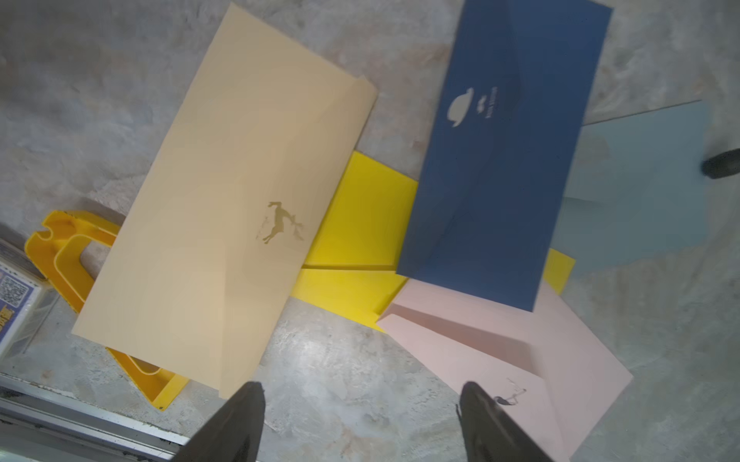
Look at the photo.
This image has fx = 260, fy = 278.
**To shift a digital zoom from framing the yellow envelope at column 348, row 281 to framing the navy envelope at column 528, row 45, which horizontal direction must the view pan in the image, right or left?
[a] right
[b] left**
[a] right

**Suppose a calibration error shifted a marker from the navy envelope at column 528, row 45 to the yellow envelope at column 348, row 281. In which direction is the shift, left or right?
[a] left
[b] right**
[a] left

